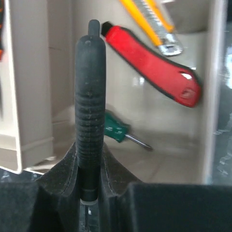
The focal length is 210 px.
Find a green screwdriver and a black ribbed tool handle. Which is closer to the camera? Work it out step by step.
Green screwdriver: pixel (118, 129), depth ≈ 27.8 cm
Black ribbed tool handle: pixel (89, 91), depth ≈ 7.9 cm
Depths: 7.9 < 27.8
Closer: black ribbed tool handle
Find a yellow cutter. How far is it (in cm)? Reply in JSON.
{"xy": [151, 19], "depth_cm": 24.9}
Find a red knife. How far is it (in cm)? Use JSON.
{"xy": [157, 63], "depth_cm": 24.5}
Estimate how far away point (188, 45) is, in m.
0.248
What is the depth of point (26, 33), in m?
0.174
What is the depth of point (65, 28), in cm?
31.4
